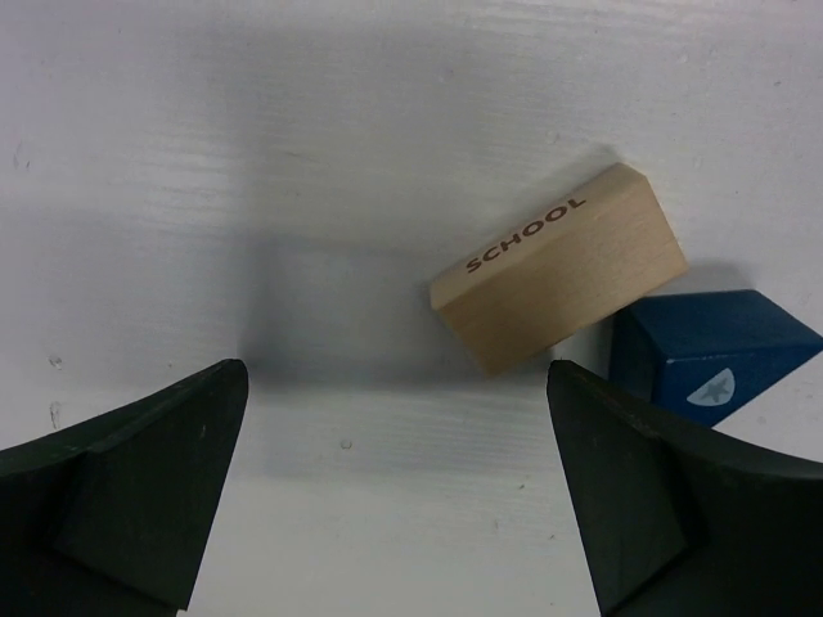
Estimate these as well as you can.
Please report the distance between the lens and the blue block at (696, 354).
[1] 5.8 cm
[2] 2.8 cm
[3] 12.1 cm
3

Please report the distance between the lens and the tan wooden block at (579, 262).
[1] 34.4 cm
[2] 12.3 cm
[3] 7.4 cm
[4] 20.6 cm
2

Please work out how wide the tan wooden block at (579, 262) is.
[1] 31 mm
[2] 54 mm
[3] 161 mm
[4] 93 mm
1

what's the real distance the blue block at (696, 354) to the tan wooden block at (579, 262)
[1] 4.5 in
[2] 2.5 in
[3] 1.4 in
3

